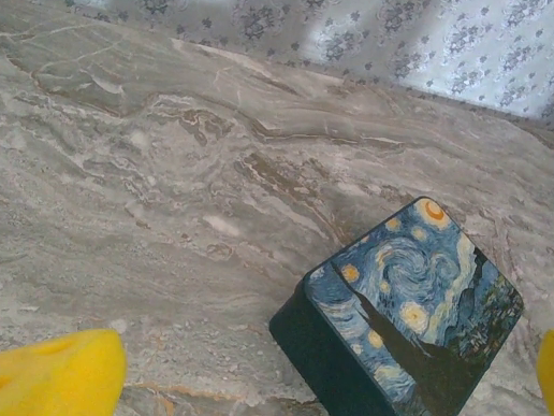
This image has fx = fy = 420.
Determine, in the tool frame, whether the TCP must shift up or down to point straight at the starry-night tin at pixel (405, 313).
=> down
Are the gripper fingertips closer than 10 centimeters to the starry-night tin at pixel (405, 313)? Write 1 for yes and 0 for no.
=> 0
